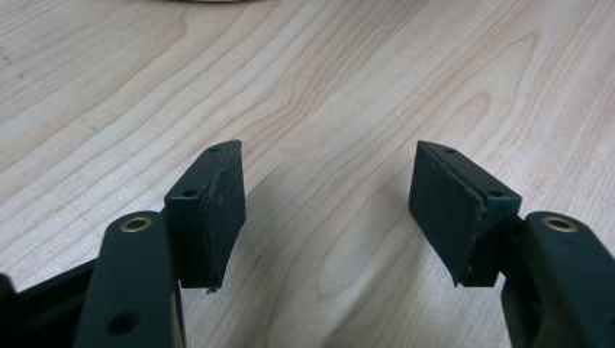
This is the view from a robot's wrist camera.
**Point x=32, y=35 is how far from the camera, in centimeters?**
14.0

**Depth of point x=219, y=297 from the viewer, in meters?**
0.094

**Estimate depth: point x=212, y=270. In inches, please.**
2.7

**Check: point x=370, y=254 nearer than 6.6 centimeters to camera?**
nope

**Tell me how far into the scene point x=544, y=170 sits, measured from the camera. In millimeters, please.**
114

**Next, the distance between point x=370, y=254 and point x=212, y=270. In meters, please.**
0.052

